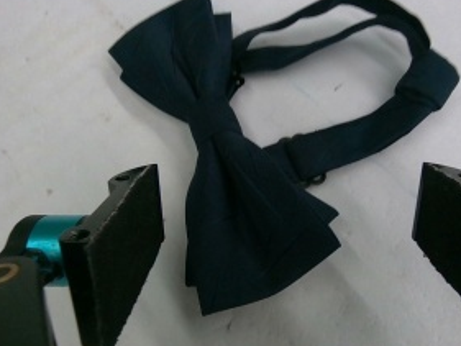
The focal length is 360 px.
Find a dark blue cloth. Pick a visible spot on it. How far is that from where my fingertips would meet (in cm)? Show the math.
Where the fingertips would meet: at (279, 192), depth ~ 11.2 cm
Dark blue cloth: at (261, 238), depth ~ 10.7 cm
Forward = object depth - fingertip depth = 10.7 - 11.2 = -0.5 cm
Right of the fingertips ~ -0.6 cm
Down from the fingertips ~ 1.4 cm
Total distance = sqrt(forward**2 + right**2 + down**2) = sqrt((-0.5)**2 + (-0.6)**2 + 1.4**2) = 1.6 cm
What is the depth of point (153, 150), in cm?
13.8
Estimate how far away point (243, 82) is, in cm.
14.8
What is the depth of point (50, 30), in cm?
16.1
